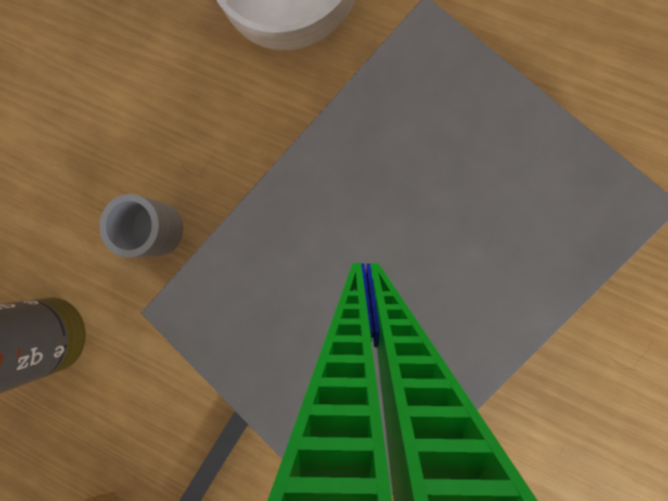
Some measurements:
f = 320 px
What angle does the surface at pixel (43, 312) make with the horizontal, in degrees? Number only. 90
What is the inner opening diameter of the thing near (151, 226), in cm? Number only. 3
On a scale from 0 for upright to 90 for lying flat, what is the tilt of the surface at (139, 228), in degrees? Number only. 90
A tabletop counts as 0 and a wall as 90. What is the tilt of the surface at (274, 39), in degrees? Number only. 88
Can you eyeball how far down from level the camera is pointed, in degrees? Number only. 84
